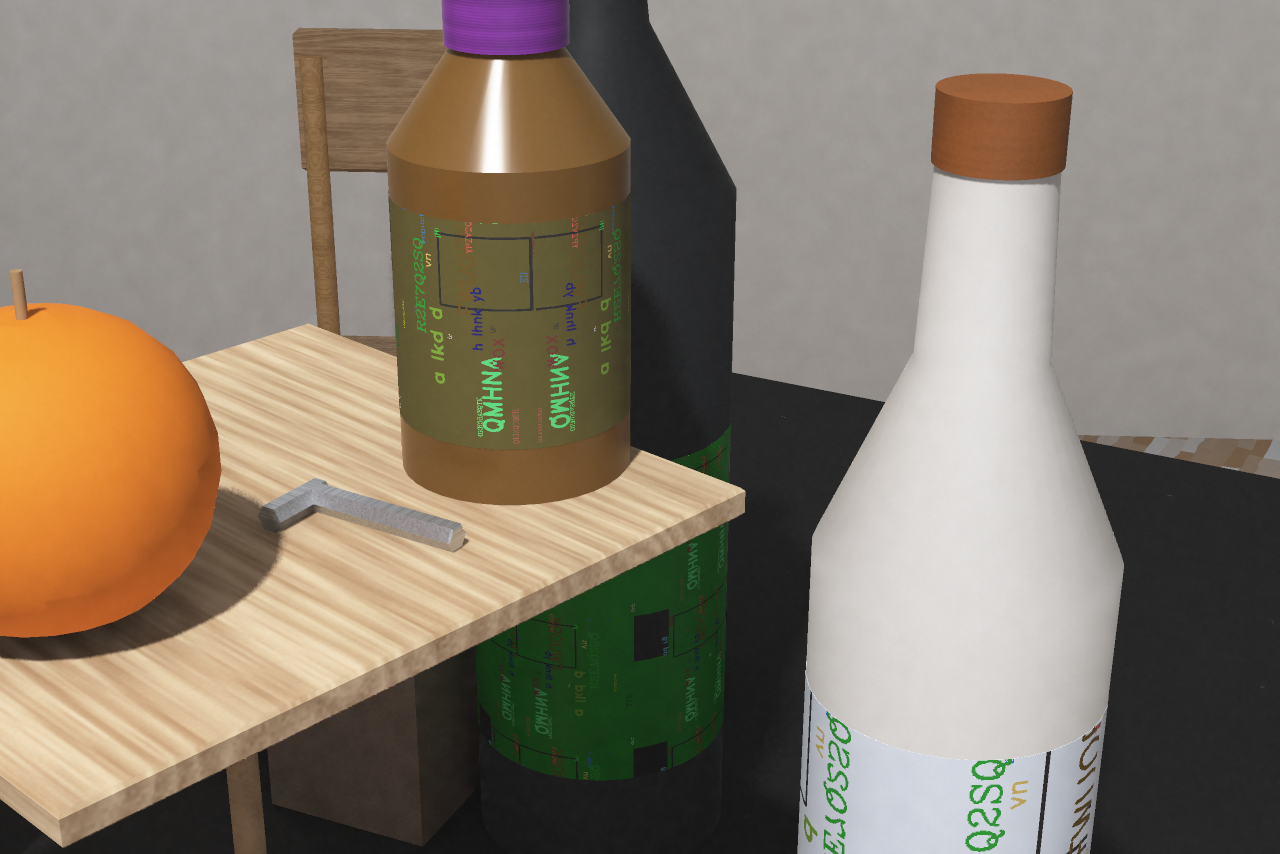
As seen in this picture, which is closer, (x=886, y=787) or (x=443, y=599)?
(x=443, y=599)

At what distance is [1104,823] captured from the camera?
2.171 ft

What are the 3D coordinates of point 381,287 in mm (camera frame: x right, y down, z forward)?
(-448, -242, 3174)

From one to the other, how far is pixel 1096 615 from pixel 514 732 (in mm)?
251

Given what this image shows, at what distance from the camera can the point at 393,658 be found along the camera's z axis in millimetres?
383

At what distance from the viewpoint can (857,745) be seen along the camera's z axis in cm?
44.3

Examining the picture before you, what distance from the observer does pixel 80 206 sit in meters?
3.145

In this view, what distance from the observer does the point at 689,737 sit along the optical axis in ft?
2.046

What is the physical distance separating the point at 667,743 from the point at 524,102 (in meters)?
0.270

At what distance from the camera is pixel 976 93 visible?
401 mm

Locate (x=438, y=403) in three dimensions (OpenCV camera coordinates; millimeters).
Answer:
(-49, -6, 445)

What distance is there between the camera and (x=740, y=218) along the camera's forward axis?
10.142 feet

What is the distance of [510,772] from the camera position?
2.064 ft

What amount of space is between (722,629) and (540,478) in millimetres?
196

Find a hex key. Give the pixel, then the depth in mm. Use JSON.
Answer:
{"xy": [361, 514], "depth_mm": 436}

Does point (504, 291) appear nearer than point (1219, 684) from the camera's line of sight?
Yes

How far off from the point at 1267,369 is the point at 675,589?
276.9 centimetres

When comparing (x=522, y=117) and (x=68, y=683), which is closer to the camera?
(x=68, y=683)
